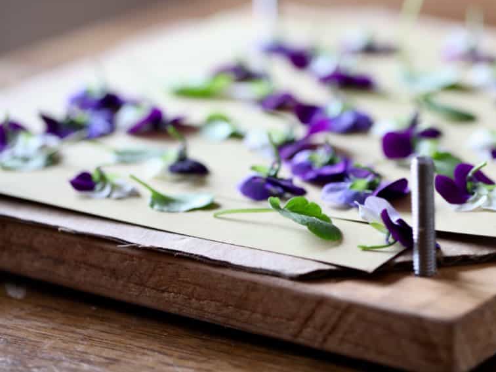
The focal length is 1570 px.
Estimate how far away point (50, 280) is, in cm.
46.6
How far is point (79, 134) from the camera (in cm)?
54.0
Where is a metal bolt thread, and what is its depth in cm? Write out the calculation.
Pixel: (422, 215)
Opposite edges: (421, 156), (424, 276)
Apparent span = sqrt((424 - 421)^2 + (276 - 156)^2) = 120 px
Real span: about 3.2 cm
Depth = focal length * real span / apparent span = 1570 * 3.2 / 120 = 41.9 cm
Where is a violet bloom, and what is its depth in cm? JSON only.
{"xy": [474, 190], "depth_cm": 46.8}
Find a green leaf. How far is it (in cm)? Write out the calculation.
Pixel: (175, 200)
Opposite edges: (131, 178), (211, 204)
Apparent span = sqrt((211 - 131)^2 + (204 - 178)^2) = 84 px
Real span: about 2.5 cm
Depth = focal length * real span / apparent span = 1570 * 2.5 / 84 = 46.7 cm
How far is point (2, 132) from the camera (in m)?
0.531
